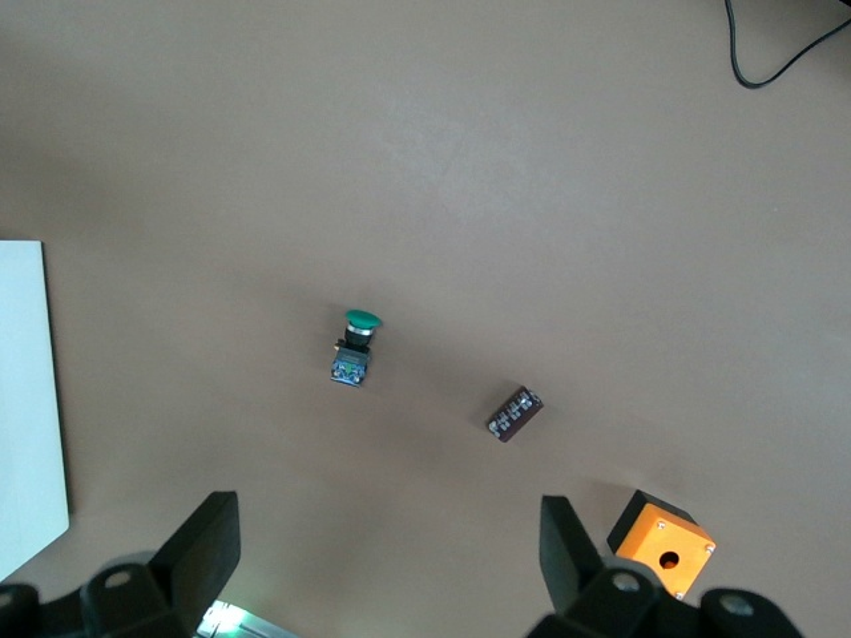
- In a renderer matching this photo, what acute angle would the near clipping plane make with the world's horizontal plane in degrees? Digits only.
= 10
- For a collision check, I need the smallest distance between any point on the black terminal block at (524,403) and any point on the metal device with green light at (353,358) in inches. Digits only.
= 6
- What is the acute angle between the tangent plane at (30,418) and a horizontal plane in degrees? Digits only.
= 88
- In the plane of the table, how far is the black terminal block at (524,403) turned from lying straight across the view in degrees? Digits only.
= 47
